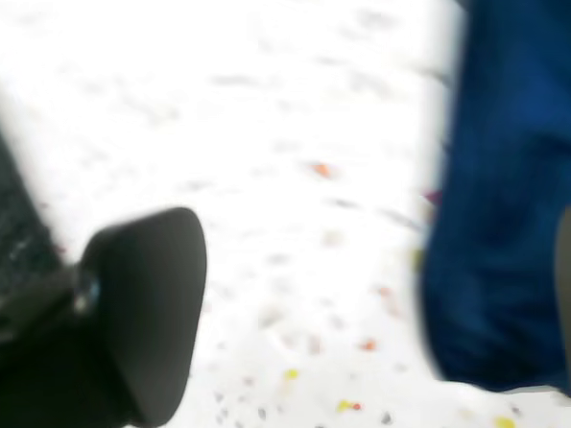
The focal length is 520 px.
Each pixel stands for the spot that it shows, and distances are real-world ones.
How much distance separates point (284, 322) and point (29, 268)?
0.232 metres

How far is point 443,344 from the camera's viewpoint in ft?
0.758

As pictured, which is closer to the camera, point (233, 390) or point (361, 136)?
point (361, 136)

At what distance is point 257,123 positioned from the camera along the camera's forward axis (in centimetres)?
27.3

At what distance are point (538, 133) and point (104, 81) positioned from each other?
0.246 m

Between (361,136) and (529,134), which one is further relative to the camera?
(361,136)

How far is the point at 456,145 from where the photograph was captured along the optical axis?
209mm

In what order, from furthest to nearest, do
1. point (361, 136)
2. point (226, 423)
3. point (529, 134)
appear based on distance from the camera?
point (226, 423), point (361, 136), point (529, 134)

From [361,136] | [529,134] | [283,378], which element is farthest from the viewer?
[283,378]

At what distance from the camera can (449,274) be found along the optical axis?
0.729 ft

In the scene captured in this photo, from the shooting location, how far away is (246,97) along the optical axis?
0.894 feet

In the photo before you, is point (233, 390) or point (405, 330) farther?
point (233, 390)

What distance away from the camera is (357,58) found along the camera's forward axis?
228mm

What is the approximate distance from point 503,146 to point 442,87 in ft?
0.112

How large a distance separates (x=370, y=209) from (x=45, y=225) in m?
0.280

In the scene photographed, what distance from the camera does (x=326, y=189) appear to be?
0.259 m

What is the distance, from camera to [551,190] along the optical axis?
189 millimetres

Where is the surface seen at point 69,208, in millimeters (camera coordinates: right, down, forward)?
(-145, -1, 399)

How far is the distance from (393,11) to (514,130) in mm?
68

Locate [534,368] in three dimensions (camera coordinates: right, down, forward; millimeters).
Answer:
(107, 67, 205)

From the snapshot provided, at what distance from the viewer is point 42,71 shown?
14.26 inches

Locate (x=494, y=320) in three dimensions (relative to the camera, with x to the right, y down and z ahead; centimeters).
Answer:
(9.1, 4.6, 21.2)

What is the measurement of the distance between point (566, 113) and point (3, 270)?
0.438 meters
